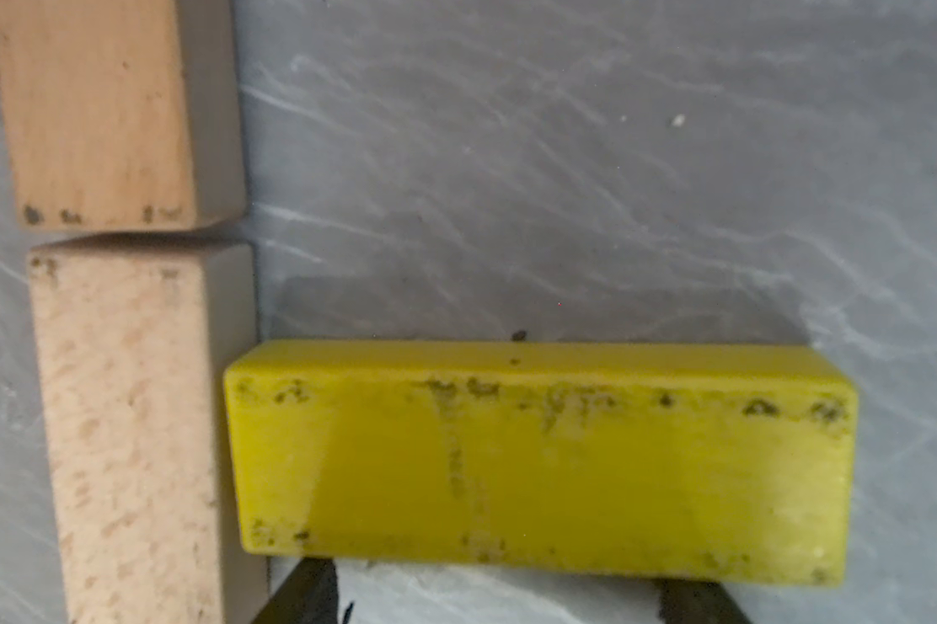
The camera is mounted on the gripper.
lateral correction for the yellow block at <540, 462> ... right by 0.005m
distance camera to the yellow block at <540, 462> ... 0.080m
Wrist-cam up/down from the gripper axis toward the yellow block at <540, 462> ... up
